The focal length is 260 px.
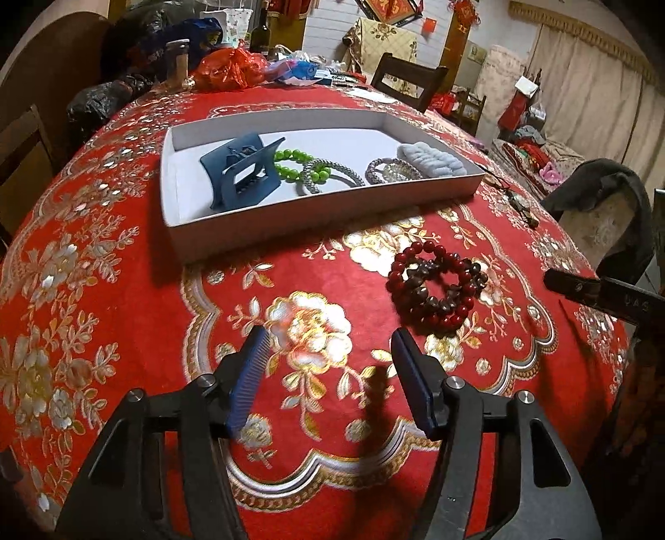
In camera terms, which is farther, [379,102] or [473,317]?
[379,102]

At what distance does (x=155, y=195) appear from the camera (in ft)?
0.638

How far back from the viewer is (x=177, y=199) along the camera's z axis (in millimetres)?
191

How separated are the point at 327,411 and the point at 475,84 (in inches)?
162.70

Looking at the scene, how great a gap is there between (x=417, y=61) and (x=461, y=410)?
11.464 feet

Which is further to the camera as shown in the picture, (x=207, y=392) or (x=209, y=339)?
(x=209, y=339)

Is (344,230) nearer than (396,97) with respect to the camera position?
Yes

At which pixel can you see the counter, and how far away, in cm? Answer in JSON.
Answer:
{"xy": [125, 312], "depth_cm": 12.0}

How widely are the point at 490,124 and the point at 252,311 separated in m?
3.866

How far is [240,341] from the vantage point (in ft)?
0.412

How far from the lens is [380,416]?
0.362 feet

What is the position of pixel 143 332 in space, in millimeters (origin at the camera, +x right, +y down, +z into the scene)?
(-106, 35, 116)

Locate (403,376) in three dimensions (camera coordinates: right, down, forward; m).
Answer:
(0.031, 0.044, 0.097)

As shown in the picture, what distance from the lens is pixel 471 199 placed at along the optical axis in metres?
0.277

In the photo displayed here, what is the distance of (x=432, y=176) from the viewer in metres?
0.243

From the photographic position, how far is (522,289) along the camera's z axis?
0.186 meters

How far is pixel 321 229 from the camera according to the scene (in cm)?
19.0

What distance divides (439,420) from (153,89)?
0.975m
